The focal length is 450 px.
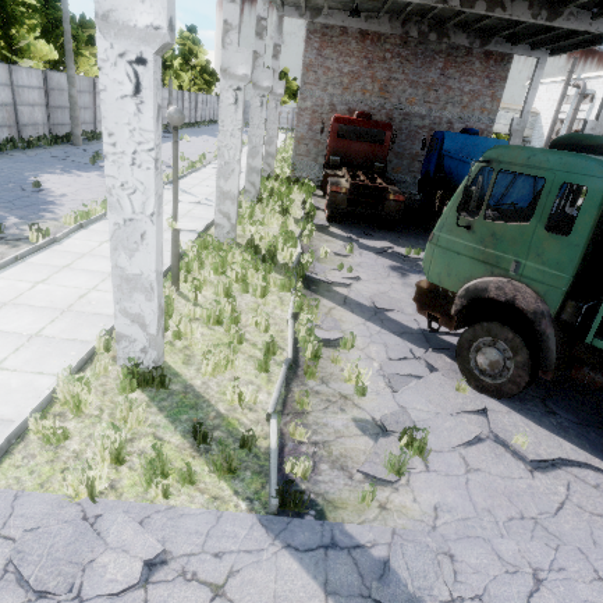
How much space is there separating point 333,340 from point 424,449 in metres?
3.00

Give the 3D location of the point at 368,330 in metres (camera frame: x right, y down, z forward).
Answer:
(1.34, 0.60, 8.82)

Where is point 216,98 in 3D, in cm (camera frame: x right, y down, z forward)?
(-1304, -3130, 7172)

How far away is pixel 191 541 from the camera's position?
4079mm

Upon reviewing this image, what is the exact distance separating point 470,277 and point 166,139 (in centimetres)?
3581

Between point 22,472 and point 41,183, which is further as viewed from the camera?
point 41,183

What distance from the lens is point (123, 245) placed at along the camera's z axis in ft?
19.5

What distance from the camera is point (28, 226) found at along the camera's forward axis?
36.5 feet

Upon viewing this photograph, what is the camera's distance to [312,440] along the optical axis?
5587 mm

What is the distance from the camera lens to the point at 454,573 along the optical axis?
4020 mm

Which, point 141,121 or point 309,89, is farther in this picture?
point 309,89

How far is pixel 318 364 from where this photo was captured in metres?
6.95

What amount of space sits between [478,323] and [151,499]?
5.30 meters

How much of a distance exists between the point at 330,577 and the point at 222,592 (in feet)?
3.18

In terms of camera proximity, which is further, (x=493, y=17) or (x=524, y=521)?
(x=493, y=17)

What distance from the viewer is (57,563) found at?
370 centimetres

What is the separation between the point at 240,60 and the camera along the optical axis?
1138cm

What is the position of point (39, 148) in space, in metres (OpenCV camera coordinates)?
(-13.85, -8.04, 24.62)

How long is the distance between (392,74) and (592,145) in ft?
65.0

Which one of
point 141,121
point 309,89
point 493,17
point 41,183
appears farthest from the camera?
point 309,89

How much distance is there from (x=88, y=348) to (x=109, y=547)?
11.3 ft

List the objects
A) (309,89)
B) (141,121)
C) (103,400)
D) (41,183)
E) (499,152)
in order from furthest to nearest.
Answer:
1. (309,89)
2. (41,183)
3. (499,152)
4. (103,400)
5. (141,121)

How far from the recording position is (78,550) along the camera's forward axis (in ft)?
12.6
